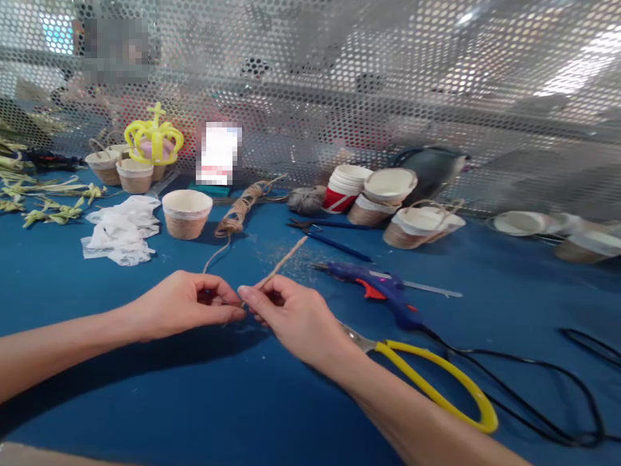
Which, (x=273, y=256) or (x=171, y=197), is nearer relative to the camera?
(x=171, y=197)

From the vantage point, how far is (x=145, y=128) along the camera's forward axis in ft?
1.28

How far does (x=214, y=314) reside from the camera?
20.9 cm

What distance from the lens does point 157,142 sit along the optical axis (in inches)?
15.08

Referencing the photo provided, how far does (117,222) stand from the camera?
305 millimetres

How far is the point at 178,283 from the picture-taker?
205mm

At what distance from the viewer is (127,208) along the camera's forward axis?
1.087 feet

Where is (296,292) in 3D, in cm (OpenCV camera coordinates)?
(-1.5, 7.1, 24.2)

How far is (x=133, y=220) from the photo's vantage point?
323 mm

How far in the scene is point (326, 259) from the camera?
1.443 feet

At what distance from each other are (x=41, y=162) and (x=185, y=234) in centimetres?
43.8

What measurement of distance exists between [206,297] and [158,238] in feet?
0.59

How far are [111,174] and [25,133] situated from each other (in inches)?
14.03

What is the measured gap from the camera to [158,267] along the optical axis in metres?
0.30

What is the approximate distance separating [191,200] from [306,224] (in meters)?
0.24

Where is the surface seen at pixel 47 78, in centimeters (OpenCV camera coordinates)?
(-56.1, -46.2, 38.4)

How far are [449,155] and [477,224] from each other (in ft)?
0.93

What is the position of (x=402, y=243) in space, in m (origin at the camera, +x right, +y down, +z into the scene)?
(0.144, 0.023, 0.525)

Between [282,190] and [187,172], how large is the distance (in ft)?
0.77
